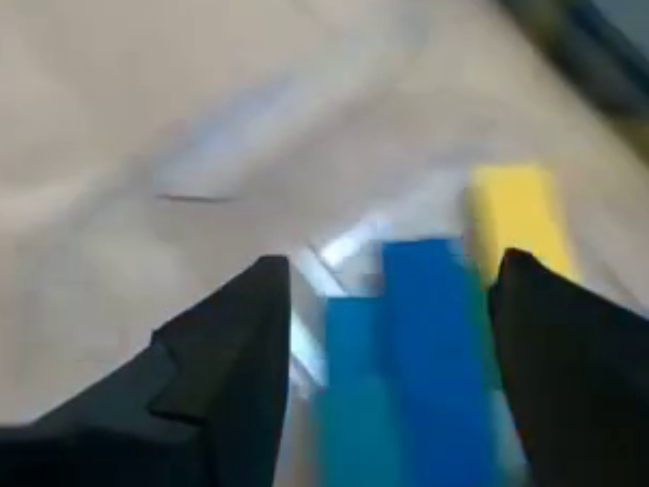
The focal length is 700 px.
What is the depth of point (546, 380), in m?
0.09
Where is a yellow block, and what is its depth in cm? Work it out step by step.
Location: (514, 197)
Endpoints: (474, 227), (564, 221)
Apparent size = √((564 - 474)² + (227 - 221)²) = 90 px
Physical size ≈ 2.9 cm
Depth = focal length × physical size / apparent size = 700 × 2.9 / 90 = 22.6 cm
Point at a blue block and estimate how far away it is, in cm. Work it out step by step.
Location: (434, 363)
Endpoints: (390, 375), (480, 361)
Apparent size = √((480 - 390)² + (375 - 361)²) = 91 px
Physical size ≈ 2.5 cm
Depth = focal length × physical size / apparent size = 700 × 2.5 / 91 = 19.2 cm
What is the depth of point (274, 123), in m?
0.26
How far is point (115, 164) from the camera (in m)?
0.25
